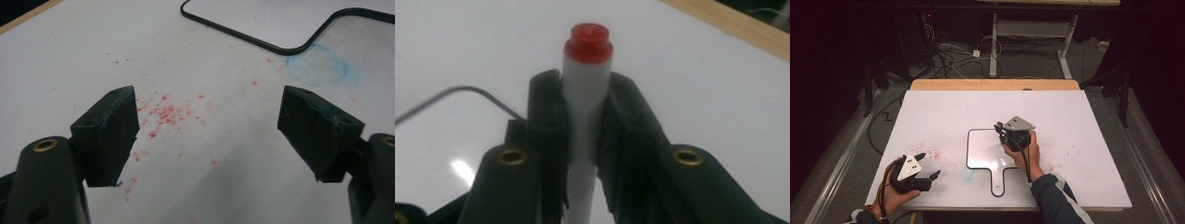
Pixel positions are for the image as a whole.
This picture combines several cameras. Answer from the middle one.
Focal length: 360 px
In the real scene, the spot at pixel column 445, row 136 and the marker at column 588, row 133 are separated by 12.7 centimeters, point to point.
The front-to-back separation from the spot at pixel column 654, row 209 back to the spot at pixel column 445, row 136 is 11.3 centimeters.
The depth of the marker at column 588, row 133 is 9.3 centimeters.
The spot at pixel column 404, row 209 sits 5.9 centimeters from the camera.
